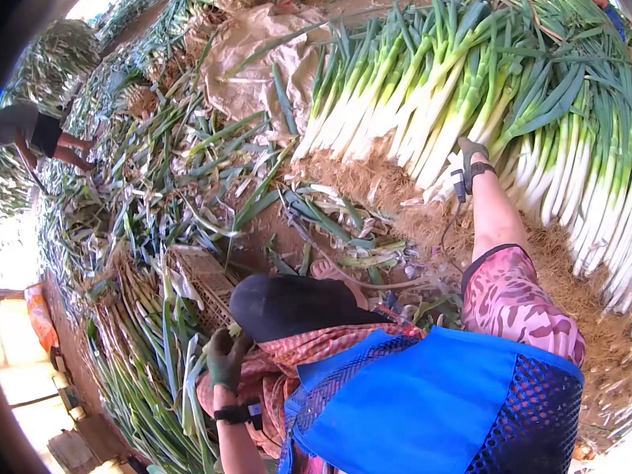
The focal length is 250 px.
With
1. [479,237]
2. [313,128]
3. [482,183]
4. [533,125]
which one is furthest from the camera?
[313,128]

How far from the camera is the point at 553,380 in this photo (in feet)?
0.28

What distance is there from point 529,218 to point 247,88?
1225 mm

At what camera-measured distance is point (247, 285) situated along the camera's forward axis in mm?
511

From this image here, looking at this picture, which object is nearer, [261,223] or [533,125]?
[533,125]

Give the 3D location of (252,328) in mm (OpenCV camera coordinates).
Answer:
(-134, 188, 474)

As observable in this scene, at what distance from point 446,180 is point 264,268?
0.70 meters

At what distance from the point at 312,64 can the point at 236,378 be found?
4.126 ft

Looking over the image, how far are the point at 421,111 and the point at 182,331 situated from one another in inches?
37.66

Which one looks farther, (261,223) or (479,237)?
(261,223)

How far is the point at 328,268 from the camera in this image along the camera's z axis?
0.86m

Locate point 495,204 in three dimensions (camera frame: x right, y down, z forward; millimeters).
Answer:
(281, -55, 311)

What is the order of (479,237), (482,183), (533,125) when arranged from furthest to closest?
(533,125) > (482,183) > (479,237)

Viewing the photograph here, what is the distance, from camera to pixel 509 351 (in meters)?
0.13

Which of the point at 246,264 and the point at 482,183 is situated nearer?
the point at 482,183

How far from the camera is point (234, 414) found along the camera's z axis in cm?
33.7

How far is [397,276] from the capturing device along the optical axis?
2.827 ft

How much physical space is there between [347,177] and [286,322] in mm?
449

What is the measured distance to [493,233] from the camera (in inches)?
11.53

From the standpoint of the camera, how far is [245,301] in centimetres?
48.4

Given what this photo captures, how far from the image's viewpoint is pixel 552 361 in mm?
95

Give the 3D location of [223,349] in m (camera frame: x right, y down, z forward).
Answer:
(-0.192, 0.221, 0.434)

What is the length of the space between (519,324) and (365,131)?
0.70 meters
